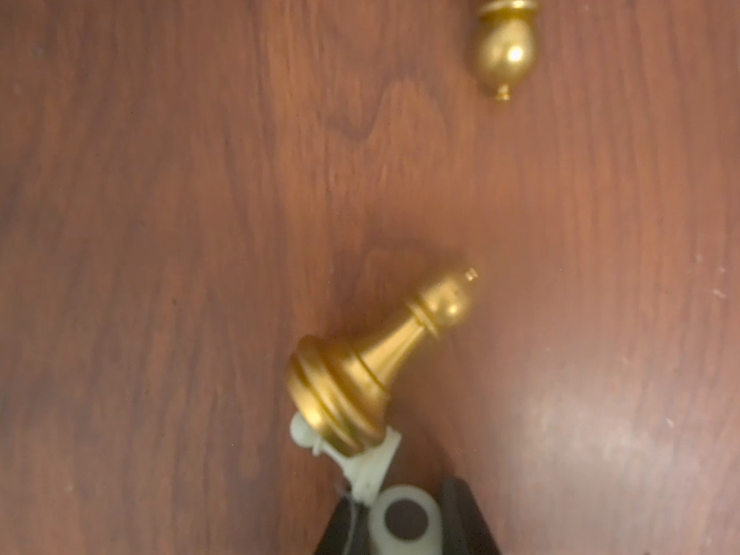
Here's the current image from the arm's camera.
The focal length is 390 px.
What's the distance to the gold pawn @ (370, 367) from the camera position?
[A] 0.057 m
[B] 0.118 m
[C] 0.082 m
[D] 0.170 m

C

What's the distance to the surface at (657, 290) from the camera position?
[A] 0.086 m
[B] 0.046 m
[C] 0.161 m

A

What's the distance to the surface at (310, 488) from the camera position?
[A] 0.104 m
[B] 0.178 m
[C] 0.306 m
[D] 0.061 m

A

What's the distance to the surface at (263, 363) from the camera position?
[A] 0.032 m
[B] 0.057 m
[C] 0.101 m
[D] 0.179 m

C

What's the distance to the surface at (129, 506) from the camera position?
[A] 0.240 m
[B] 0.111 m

B

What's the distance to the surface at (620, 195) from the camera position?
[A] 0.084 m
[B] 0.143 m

A

